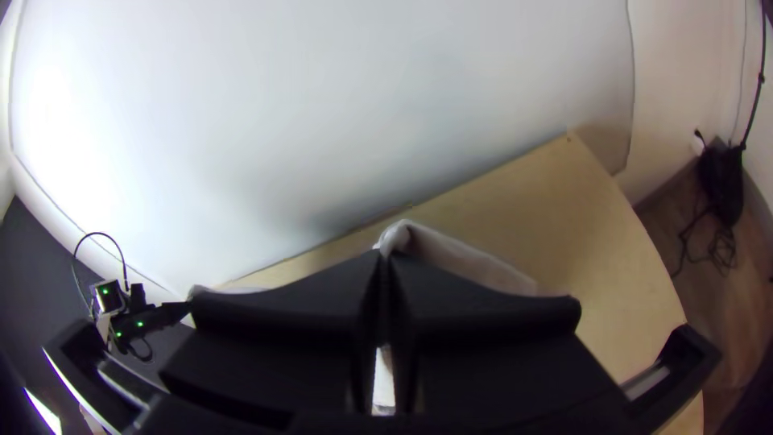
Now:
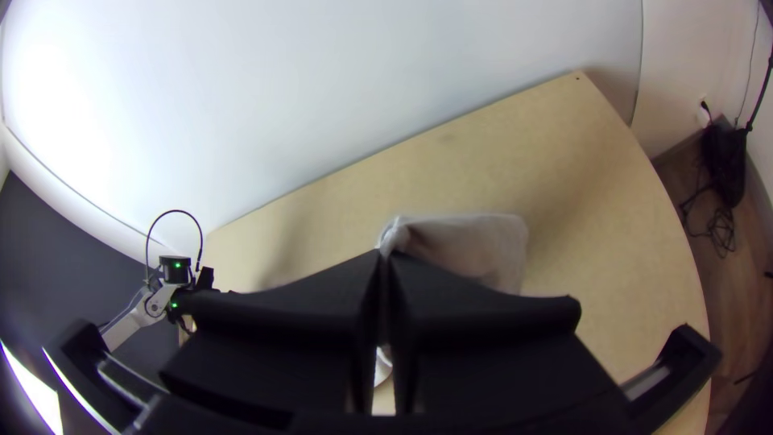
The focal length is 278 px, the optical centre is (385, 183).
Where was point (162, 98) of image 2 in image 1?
[171, 160]
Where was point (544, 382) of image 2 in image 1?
on the gripper
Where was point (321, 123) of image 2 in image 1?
[326, 193]
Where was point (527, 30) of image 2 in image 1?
[520, 97]
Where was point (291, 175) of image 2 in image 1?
[297, 238]
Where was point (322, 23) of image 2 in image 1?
[326, 101]
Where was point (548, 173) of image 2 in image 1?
[540, 238]
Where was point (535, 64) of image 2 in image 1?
[528, 128]
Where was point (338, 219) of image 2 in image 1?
hidden
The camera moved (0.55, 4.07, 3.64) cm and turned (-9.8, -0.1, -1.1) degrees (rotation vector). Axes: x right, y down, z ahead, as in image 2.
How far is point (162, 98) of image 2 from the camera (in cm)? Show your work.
In image 1: (171, 160)
Lens distortion: too large to triangulate
Depth by eye ≈ 41.8 cm
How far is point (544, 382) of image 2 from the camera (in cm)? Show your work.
In image 1: it moves with the camera, so can't triangulate
Depth by eye ≈ 2.8 cm
